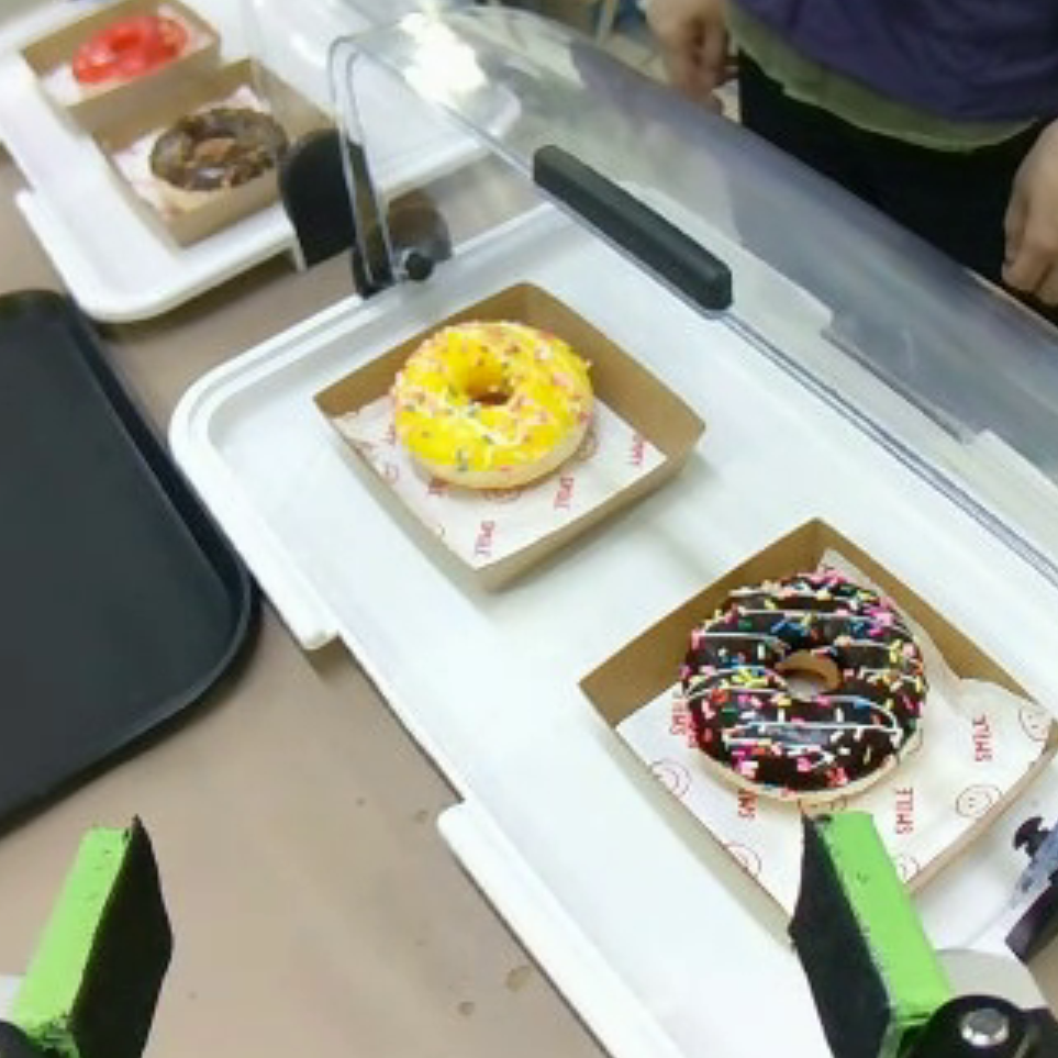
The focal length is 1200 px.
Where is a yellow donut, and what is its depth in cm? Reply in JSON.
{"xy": [492, 397], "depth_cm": 58.4}
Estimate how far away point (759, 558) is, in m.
0.495
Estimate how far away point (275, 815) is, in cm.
49.7
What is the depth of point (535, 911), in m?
0.429
